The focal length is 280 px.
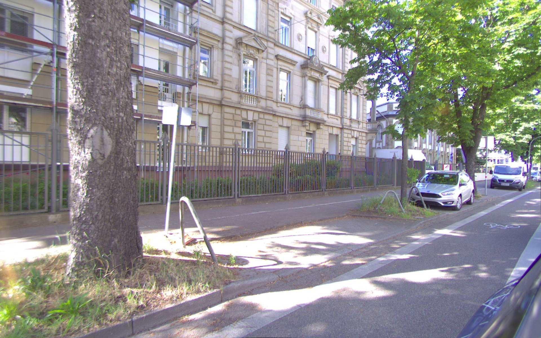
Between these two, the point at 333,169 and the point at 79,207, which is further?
the point at 333,169

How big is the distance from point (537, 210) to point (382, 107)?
2903 cm

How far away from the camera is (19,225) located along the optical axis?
591 centimetres

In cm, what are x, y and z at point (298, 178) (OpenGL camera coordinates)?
(145, -57, -1272)

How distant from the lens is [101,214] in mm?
6723

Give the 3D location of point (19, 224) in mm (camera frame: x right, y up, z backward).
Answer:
(-5191, -1176, -5866)

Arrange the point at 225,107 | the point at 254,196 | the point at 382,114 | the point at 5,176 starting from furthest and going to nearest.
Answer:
1. the point at 382,114
2. the point at 225,107
3. the point at 254,196
4. the point at 5,176

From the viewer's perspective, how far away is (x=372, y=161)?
53.5 feet

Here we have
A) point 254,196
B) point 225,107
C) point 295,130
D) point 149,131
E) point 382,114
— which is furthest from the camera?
point 382,114

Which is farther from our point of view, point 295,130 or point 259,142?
point 295,130

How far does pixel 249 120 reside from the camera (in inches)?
699

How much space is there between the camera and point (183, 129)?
14.5 m

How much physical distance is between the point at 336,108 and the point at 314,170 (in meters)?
13.0

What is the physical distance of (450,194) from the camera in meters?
10.6

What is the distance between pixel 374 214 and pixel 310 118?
13.0m

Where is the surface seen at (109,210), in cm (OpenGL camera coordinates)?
(-393, -108, -699)

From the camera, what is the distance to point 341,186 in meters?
14.7

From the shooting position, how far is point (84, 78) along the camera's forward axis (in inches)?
115

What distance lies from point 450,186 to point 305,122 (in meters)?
11.6

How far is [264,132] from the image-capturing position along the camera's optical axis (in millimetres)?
18125

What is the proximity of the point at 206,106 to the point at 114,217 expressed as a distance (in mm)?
9564

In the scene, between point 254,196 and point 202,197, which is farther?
point 254,196

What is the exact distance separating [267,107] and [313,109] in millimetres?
4726
